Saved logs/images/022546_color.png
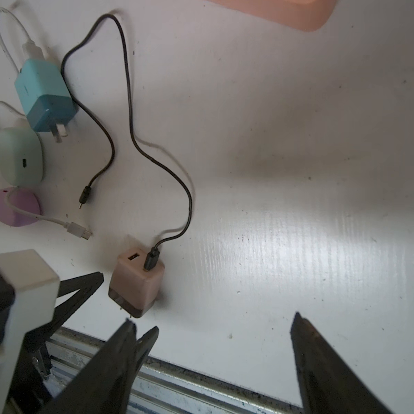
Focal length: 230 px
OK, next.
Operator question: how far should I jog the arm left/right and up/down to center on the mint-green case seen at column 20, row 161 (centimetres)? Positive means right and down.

[-20.3, -1.6]

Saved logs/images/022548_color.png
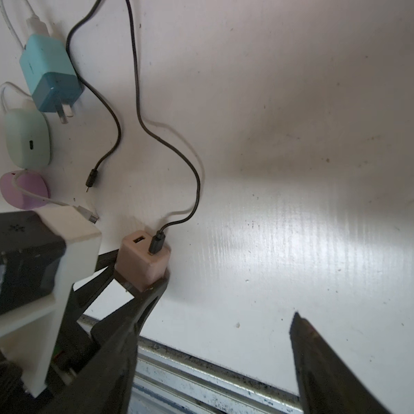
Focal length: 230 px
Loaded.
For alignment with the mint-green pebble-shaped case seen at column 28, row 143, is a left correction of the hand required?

Yes

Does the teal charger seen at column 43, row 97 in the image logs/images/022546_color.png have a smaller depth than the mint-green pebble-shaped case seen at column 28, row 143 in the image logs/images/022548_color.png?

Yes

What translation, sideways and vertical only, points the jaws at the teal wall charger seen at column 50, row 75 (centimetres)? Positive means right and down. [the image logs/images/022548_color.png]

[-13.7, -9.0]

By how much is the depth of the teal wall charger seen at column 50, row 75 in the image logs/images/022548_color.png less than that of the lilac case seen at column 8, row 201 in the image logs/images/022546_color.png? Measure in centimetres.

6.7

